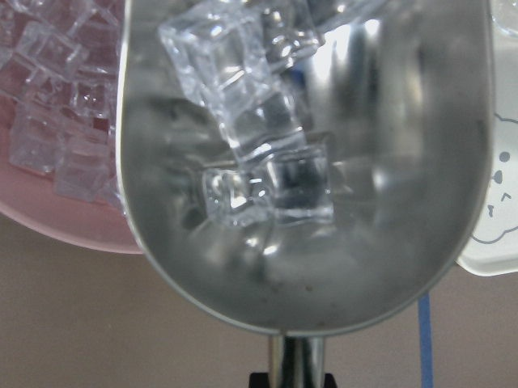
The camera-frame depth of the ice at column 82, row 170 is 18.8 centimeters.
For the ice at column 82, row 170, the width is 2.4 centimeters.
